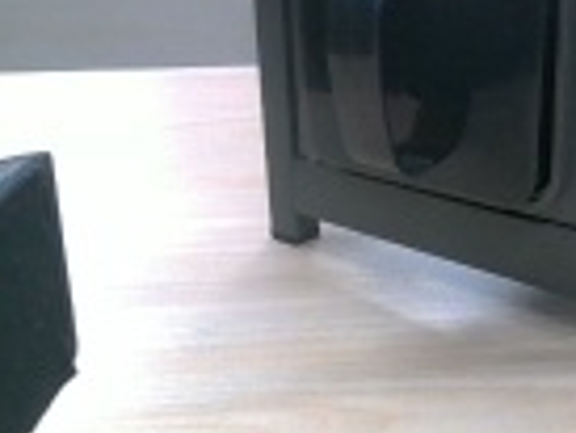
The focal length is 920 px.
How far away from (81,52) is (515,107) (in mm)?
1458

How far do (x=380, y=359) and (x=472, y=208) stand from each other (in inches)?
2.15

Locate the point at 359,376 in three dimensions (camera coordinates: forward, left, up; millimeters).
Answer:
(249, -20, -42)

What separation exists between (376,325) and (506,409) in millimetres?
56

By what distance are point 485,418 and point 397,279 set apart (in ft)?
0.27

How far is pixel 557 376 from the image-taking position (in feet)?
0.80

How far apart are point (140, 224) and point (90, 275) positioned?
44 mm

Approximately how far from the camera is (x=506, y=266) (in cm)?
26.9

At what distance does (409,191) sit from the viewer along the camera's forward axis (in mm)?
287

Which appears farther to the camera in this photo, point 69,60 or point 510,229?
point 69,60

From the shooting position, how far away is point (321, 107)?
0.30 meters

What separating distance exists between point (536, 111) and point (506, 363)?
70 millimetres

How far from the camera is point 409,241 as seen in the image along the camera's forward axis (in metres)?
0.29

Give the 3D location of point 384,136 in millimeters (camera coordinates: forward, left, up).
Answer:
(255, -28, 22)

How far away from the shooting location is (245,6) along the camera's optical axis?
1.61m

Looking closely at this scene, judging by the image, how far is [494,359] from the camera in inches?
9.93

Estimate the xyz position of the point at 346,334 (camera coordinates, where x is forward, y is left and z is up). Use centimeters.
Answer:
(27.0, -1.8, -3.4)

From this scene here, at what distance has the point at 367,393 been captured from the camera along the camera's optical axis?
9.49 inches

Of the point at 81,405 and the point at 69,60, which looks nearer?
the point at 81,405

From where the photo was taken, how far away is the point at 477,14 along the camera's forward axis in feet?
0.82

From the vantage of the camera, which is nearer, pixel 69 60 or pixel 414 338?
pixel 414 338
